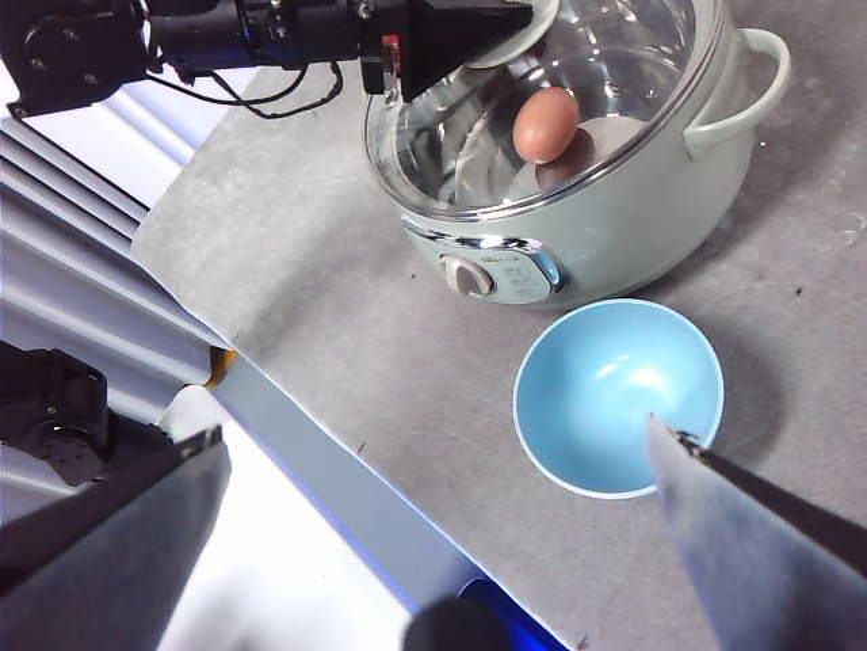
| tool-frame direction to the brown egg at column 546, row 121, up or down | up |
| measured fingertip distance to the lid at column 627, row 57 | 40.5cm |
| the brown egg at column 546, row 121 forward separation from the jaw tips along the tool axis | 33.3cm |
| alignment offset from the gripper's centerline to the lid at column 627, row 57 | right by 13.5cm, up by 9.1cm |
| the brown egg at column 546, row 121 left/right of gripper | right |
